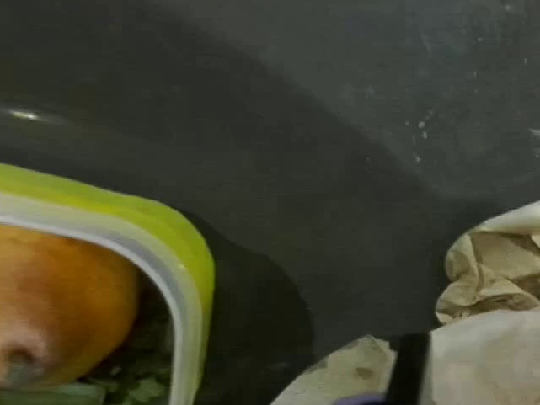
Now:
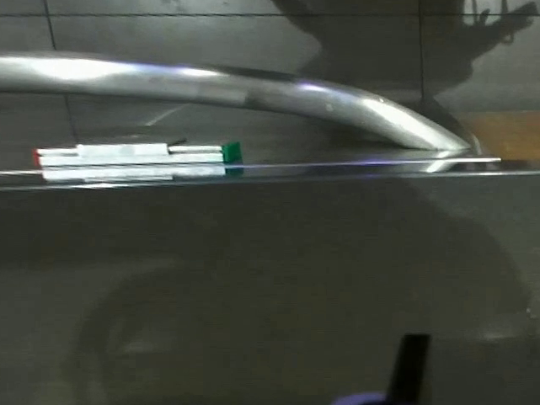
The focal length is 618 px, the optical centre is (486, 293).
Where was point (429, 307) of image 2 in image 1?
[285, 77]
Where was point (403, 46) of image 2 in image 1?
out of view
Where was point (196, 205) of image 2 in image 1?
out of view
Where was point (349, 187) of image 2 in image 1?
out of view
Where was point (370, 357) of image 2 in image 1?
[188, 127]
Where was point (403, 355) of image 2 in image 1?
on the gripper
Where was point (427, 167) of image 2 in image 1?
out of view
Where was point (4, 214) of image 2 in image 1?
out of view
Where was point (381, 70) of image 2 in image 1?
out of view
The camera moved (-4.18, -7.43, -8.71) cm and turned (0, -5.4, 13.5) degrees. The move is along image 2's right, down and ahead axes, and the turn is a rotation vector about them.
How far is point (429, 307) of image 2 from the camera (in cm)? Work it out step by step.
In image 1: (285, 77)
Lens distortion: small
Without the rotation = (285, 77) rotated by (0, 5.4, -13.5) degrees = (304, 128)
Shift in y = 128 - 307 = -179 px
Pixels from centre = 128 - 293 = -165 px
Depth = (focal length * move down - pixels from centre * move ahead) / shift = (618 * (-7.43) - (-165) * (-8.71)) / (-179) = (-4591.74 - 1437.15) / (-179) = -6028.89 / (-179) = 33.7 cm
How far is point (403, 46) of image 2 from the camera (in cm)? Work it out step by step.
In image 1: out of view, so can't triangulate
Depth by eye: about 103.7 cm
